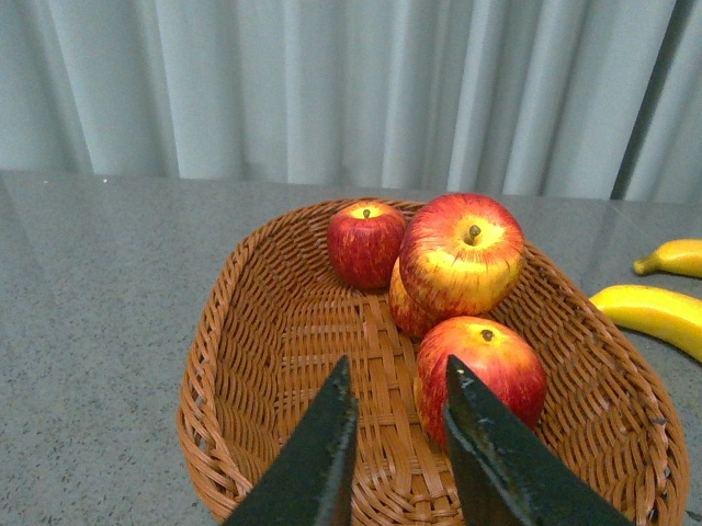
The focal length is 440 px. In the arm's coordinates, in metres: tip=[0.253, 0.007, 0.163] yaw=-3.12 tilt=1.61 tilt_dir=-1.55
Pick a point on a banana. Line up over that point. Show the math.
Banana: at (666, 315)
Where the gripper would land: below the image
Error right in the image ≈ 0.244 m
Error up in the image ≈ 0.204 m
Image right, in the arm's axes = (cos(yaw), sin(yaw)) = (cos(-3.12), sin(-3.12)) = (-1.000, -0.022)
Image up, in the arm's axes = (-sin(yaw), cos(yaw)) = (0.022, -1.000)
Move = error right × image right + error up × image up = 0.244 × (-1.000, -0.022) + 0.204 × (0.022, -1.000) = (-0.240, -0.209) m
Goal = tip + move = (0.253, 0.007) + (-0.240, -0.209) = (0.013, -0.202) m
Distance to move = √((-0.240)² + (-0.209)²) = 0.318 m
Lined up before moving (within 0.02 m)? 0.318 ≥ 0.02, so no
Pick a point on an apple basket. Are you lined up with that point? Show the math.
Apple basket: at (279, 320)
Where the gripper would land: below the image
Error right in the image ≈ -0.058 m
Error up in the image ≈ 0.195 m
Image right, in the arm's axes = (cos(yaw), sin(yaw)) = (cos(-3.12), sin(-3.12)) = (-1.000, -0.022)
Image up, in the arm's axes = (-sin(yaw), cos(yaw)) = (0.022, -1.000)
Move = error right × image right + error up × image up = -0.058 × (-1.000, -0.022) + 0.195 × (0.022, -1.000) = (0.062, -0.194) m
Goal = tip + move = (0.253, 0.007) + (0.062, -0.194) = (0.315, -0.187) m
Distance to move = √(0.062² + (-0.194)²) = 0.204 m
Lined up (within 0.02 m)? 0.204 ≥ 0.02, so no
